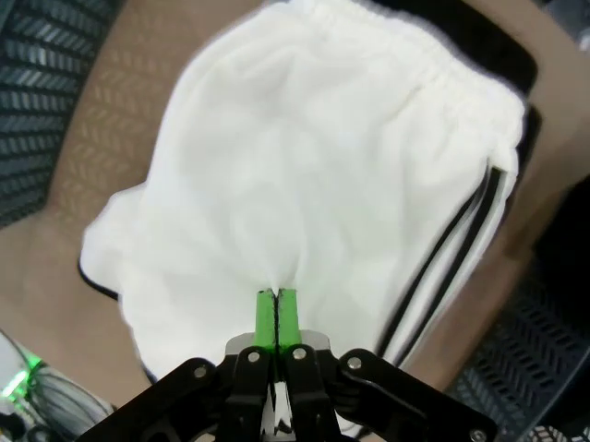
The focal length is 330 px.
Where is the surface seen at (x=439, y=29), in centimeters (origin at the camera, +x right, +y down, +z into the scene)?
(9.2, -12.2, 17.5)

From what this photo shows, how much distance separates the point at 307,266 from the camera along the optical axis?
16.4 centimetres

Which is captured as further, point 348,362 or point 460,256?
point 460,256

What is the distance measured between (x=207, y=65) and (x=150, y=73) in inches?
5.01

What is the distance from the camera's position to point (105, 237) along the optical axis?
0.205m

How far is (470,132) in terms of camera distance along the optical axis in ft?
0.504

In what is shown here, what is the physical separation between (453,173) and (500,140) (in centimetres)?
3.7

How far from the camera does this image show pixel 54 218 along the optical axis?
0.268m

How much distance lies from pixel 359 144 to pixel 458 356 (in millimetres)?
262

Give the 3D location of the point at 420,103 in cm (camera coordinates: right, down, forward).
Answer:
(6.2, -5.8, 15.1)

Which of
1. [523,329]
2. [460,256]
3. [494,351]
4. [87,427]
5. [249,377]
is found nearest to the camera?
[249,377]

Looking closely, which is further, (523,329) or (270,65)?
(523,329)

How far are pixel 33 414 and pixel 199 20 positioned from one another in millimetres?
775

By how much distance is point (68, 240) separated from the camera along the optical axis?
27.3cm

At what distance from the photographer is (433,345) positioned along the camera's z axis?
293 mm

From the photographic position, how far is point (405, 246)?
0.173 meters

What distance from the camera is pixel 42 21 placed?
14.5 cm

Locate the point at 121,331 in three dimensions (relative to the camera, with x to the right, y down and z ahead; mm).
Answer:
(-174, 110, 294)

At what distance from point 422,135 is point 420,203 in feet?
0.114

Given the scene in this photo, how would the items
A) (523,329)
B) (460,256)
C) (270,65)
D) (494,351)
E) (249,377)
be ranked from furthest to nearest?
(494,351)
(523,329)
(460,256)
(270,65)
(249,377)

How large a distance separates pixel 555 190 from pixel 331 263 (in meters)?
0.256

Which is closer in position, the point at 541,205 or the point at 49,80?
the point at 49,80

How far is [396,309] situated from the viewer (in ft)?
0.610
